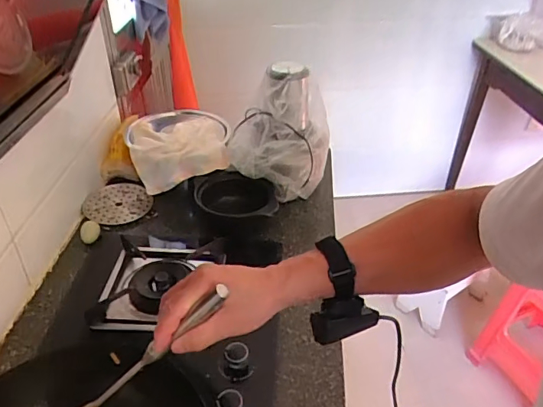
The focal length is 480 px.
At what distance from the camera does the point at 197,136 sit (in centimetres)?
121.8

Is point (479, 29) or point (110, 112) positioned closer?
point (110, 112)

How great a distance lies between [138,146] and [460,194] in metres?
0.866

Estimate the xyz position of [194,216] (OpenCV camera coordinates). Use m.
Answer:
(-0.213, 0.035, 1.324)

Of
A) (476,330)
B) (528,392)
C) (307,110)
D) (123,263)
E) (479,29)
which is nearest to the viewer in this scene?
(123,263)

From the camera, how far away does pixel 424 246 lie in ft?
1.636

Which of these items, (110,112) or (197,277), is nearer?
(197,277)

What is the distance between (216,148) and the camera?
1.187 metres

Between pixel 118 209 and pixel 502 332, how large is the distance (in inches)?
52.28

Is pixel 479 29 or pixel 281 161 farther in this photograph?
pixel 479 29

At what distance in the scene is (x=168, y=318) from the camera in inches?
18.06

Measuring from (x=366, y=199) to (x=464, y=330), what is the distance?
3.260 ft

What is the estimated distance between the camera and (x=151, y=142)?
3.875 ft

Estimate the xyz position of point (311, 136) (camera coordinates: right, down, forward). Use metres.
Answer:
(0.098, -0.163, 1.165)

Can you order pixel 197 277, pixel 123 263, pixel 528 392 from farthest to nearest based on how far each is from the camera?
pixel 528 392
pixel 123 263
pixel 197 277

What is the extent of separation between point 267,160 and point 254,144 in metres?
0.056

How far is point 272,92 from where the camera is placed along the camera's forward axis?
1.099 metres

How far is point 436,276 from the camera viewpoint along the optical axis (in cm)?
50.7

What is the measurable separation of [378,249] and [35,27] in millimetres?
1120

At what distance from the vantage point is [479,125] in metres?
2.632

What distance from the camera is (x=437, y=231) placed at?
49.8 centimetres

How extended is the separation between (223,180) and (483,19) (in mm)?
1992

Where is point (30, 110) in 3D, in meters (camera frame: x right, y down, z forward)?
(-0.459, -0.177, 0.911)
